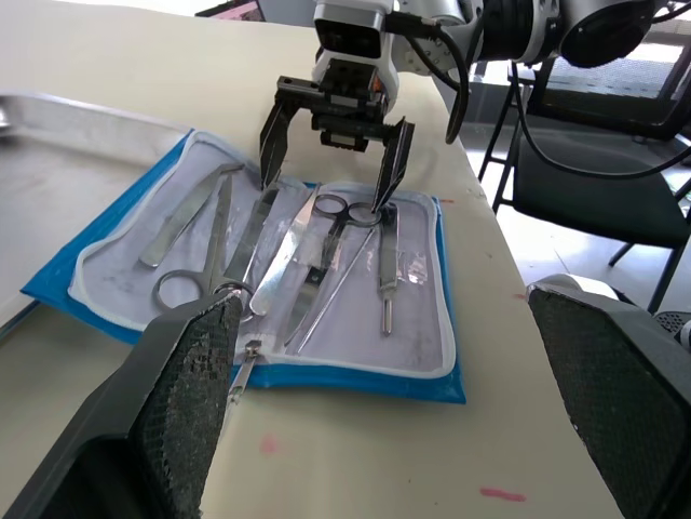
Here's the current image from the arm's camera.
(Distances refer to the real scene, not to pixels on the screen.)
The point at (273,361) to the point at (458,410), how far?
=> 8.3 cm
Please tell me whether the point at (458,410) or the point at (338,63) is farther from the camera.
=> The point at (338,63)
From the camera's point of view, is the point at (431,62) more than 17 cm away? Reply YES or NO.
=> YES
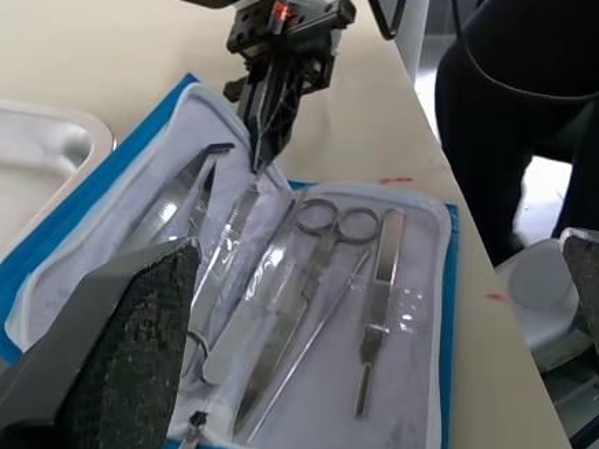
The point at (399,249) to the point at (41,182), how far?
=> 21.3 cm
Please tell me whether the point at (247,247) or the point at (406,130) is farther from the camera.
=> The point at (406,130)
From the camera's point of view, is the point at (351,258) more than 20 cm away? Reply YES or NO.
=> YES
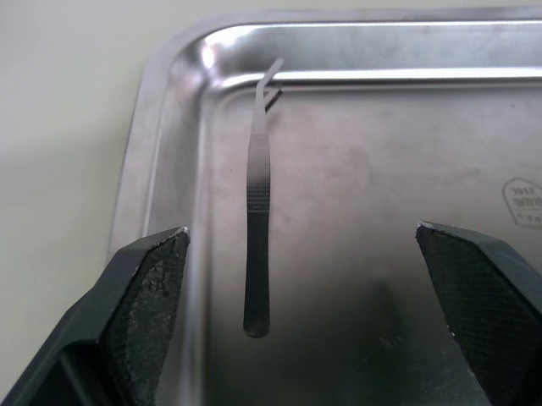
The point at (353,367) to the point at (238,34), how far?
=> 13.4 cm
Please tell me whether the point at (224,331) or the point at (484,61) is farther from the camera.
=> The point at (484,61)
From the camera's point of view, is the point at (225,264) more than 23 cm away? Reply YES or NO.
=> NO
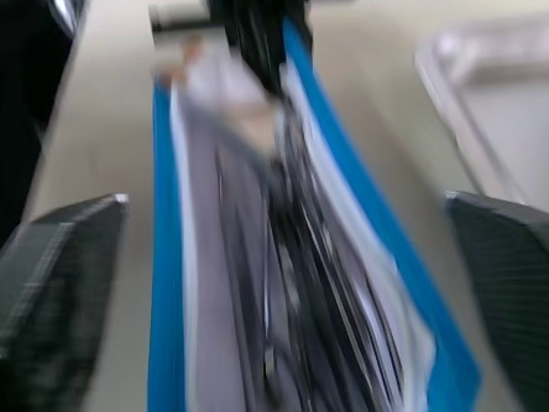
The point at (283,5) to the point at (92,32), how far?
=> 28.3 cm
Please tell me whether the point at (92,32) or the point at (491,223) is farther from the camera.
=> The point at (92,32)
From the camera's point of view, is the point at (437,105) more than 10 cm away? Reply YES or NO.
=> YES
